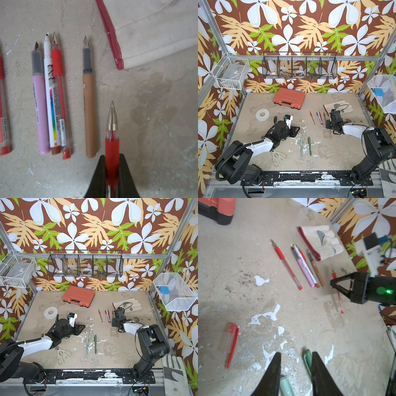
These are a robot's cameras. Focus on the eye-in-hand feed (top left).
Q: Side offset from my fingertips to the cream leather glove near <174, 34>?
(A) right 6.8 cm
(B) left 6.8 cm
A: A
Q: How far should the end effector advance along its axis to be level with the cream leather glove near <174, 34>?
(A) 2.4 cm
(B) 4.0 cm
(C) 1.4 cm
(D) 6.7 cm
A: D
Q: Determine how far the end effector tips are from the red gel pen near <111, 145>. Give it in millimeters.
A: 27 mm
